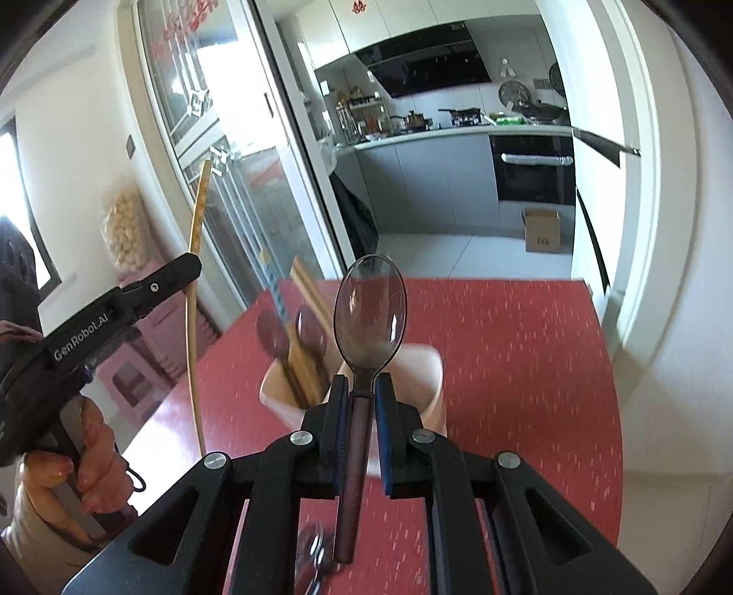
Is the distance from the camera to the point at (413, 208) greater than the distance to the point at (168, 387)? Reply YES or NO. YES
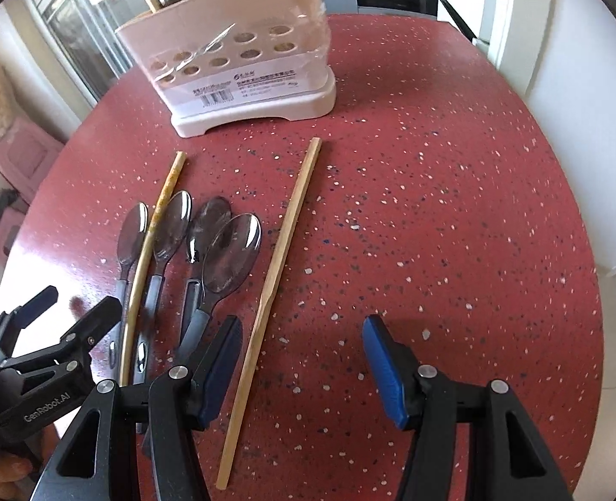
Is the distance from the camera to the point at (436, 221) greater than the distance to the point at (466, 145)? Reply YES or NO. NO
